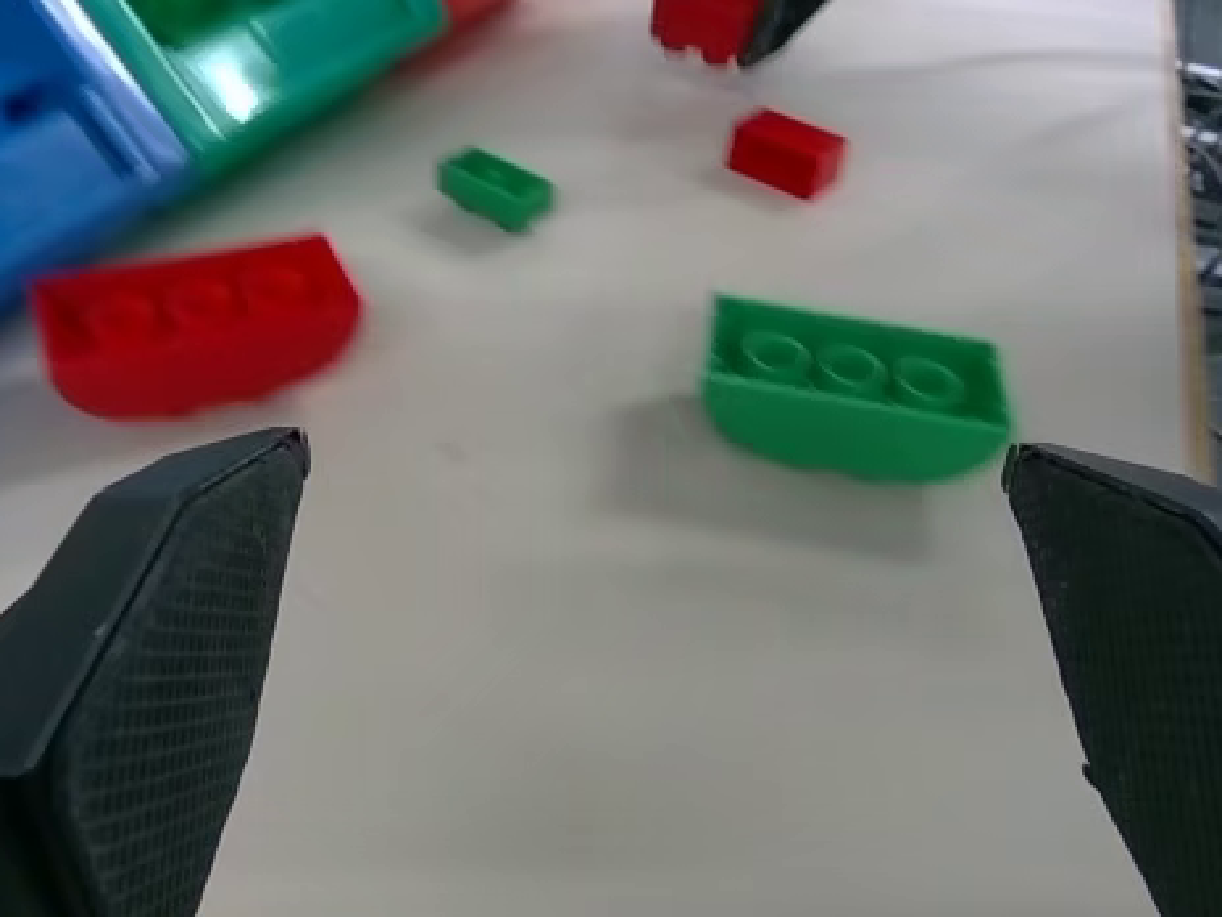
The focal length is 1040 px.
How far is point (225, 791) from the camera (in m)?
0.079
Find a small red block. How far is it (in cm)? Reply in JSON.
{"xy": [704, 11], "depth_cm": 36.4}
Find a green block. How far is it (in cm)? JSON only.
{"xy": [857, 399], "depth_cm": 21.0}
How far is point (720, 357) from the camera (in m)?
0.222
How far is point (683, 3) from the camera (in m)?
0.368
